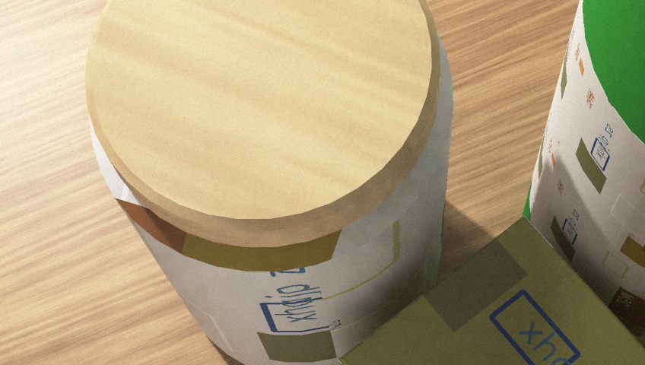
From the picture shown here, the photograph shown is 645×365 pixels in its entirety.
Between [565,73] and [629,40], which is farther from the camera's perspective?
[565,73]

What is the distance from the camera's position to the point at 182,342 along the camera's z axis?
15.20 inches

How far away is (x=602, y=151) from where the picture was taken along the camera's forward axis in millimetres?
257

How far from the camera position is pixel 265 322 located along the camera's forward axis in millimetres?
308

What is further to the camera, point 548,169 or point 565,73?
point 548,169

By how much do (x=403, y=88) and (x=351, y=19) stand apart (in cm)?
2.1

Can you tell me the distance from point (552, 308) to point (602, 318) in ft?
0.041

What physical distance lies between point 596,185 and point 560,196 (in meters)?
0.031

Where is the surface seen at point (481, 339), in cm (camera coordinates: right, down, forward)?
(4.0, 4.0, 29.5)

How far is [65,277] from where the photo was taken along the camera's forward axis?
397 mm

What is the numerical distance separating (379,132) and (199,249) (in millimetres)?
50

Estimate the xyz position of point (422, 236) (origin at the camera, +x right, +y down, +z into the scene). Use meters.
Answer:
(0.026, 0.014, 0.302)

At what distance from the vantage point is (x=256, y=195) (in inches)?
9.89

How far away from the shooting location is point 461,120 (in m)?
0.409

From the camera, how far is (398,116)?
0.256 meters

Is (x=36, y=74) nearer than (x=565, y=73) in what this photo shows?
No

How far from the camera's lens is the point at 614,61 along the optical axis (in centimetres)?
22.8
